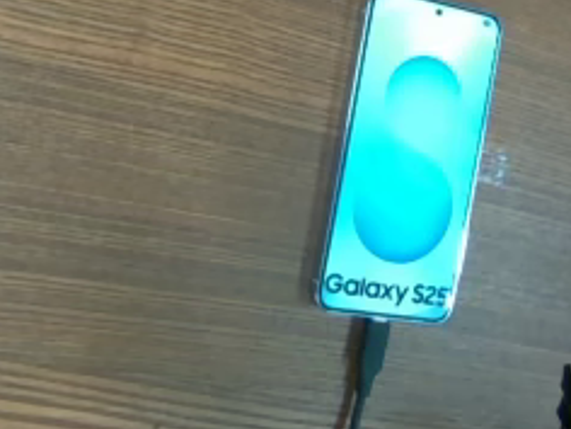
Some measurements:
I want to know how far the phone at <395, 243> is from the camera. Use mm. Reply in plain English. The camera sees the phone at <395, 243> at a depth of 356 mm.
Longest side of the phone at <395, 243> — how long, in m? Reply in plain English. The longest visible dimension of the phone at <395, 243> is 0.146 m.
